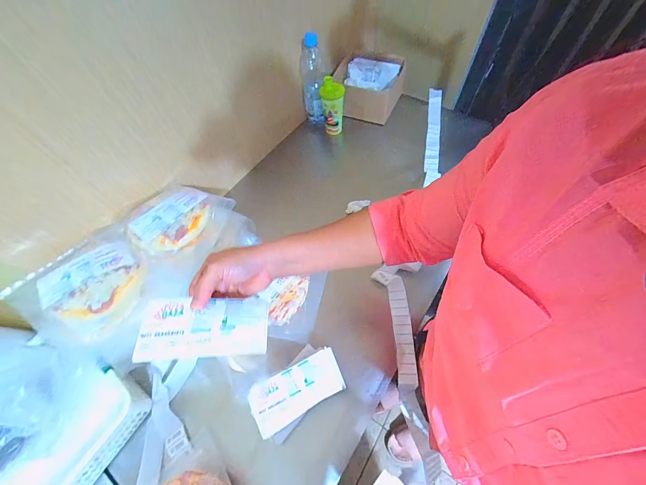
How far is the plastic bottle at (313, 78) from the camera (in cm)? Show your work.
Edge pixels: (313, 31), (313, 124)
Actual size ~ 26.5 cm
Apparent size = 124 - 31 = 93 px
Focal length ~ 280 px
Distance = focal length * actual size / apparent size = 280 * 26.5 / 93 = 79.8 cm
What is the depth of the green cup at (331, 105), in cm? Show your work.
Edge pixels: (331, 76), (331, 135)
Actual size ~ 17.1 cm
Apparent size = 135 - 76 = 59 px
Distance = focal length * actual size / apparent size = 280 * 17.1 / 59 = 81.2 cm
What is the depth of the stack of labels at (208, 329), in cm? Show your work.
Edge pixels: (138, 331), (267, 322)
Actual size ~ 14.8 cm
Apparent size = sqrt((267 - 138)**2 + (331 - 322)**2) = 129 px
Distance = focal length * actual size / apparent size = 280 * 14.8 / 129 = 32.1 cm
